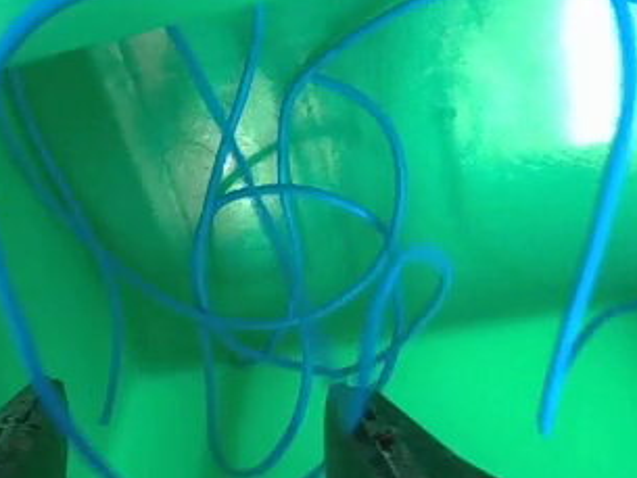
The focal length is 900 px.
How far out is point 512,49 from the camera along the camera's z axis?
165 mm

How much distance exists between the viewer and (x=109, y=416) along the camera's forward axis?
18.2cm

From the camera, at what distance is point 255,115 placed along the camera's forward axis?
0.173 m

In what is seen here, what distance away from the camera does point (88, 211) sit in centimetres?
18.4

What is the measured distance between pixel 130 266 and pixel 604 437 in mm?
99

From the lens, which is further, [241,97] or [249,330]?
[249,330]

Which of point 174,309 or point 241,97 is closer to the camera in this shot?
point 241,97

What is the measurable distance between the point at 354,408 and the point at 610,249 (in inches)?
3.11

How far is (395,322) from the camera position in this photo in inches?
7.63

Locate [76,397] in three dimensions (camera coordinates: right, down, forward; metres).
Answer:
(-0.047, 0.031, 0.170)

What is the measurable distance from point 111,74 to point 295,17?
0.119 ft

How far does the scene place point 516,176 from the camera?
0.178m

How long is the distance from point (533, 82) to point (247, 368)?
3.30 inches

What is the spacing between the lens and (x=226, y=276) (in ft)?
0.630

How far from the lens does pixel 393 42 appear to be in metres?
0.164

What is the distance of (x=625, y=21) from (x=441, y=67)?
0.031 m

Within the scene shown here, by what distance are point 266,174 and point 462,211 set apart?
0.129ft

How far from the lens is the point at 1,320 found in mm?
146

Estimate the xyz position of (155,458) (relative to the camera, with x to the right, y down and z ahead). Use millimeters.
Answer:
(-33, 45, 180)

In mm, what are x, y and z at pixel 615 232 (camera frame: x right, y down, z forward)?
(57, -1, 182)
